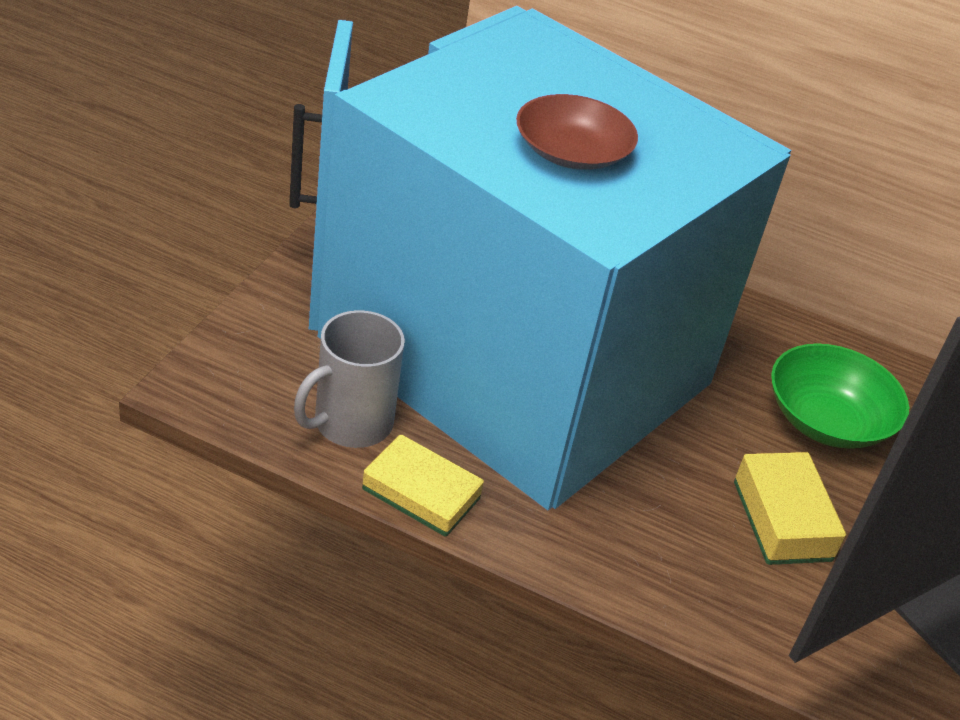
Q1. I need to know: is the mug @ (355, 388) nearer the camera than the bowl @ (838, 395) is?
A1. yes

Q2. I need to know: is point (156, 387) nearer the camera than point (799, 38) is?
A2. yes

Q3. I need to know: is point (919, 285) nearer the camera than point (339, 242) is?
A3. no

Q4. I need to know: is point (234, 200) nearer the camera than point (558, 490) is?
A4. no

Q5. Tell me the distance from the camera to the sponge @ (422, 485). (Unit: m)
A5. Its depth is about 1.20 meters.

Q6. For this image, is point (458, 173) less than 1.4 meters away from the camera?
A6. yes

